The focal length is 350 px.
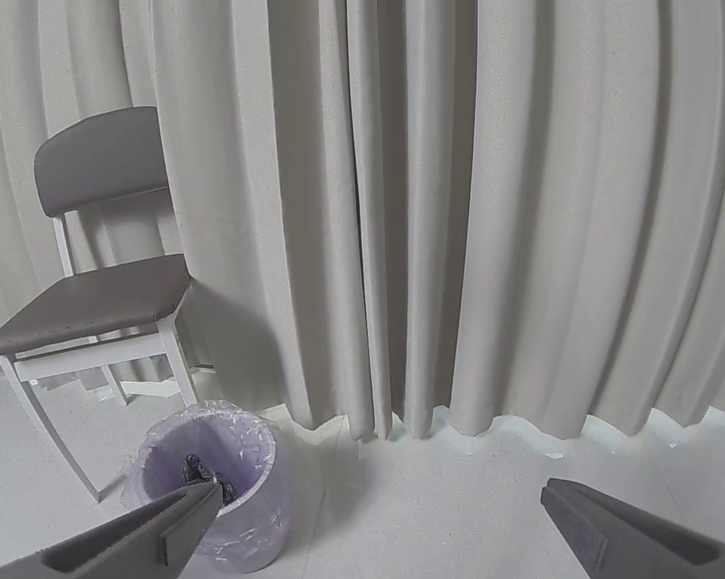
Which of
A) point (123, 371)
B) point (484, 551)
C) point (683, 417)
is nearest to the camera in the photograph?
point (484, 551)

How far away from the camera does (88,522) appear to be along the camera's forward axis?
0.56 metres

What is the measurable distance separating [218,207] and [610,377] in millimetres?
917

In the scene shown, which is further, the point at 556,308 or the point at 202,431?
the point at 556,308

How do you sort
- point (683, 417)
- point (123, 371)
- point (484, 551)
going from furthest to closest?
point (123, 371)
point (683, 417)
point (484, 551)

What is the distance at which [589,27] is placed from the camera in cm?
44.1

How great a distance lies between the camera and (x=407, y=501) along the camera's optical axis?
0.64 meters

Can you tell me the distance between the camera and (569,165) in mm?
550

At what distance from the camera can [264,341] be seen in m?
0.83

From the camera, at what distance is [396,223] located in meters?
0.64

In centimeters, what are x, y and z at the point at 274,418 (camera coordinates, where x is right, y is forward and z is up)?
(-23.9, 89.0, -34.3)

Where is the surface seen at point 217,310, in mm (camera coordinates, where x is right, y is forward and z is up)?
(-324, 749, -42)

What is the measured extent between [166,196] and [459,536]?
1.03 meters

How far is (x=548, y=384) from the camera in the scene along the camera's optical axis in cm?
71.9

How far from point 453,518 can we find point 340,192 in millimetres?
648

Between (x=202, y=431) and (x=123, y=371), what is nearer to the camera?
(x=202, y=431)

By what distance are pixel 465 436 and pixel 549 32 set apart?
861 millimetres

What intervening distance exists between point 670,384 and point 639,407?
0.10 meters

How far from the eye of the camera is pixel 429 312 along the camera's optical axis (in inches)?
25.74

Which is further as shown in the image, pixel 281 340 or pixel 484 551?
pixel 281 340

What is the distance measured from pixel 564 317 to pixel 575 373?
0.13m

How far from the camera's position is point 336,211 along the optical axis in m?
0.59

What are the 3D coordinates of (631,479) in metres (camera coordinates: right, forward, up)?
(0.609, 0.594, -0.423)
